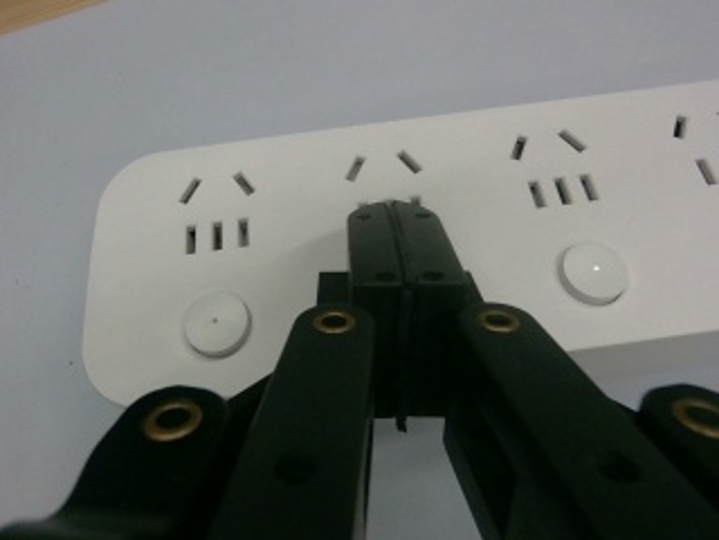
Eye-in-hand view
**camera distance: the spot at (21, 248) less than the spot at (313, 302)? (yes/no)**
No

**Let me know whether the spot at (335, 221) is farther from the camera than 28 centimetres. (yes/no)**
No

**how far apart the spot at (315, 154) and the spot at (198, 248)
A rough figure will do. Answer in a sentence.**
I get 4 centimetres.

**What's the length of the vector from the spot at (335, 221) to the spot at (21, 248)? A rough figure will do. Tell me briefly.**
About 11 centimetres, straight-line.

**Work out how far the spot at (210, 275) is from the camera's viewpoint. A rough figure will do. Tell me briefly.**
Depth: 11 centimetres.

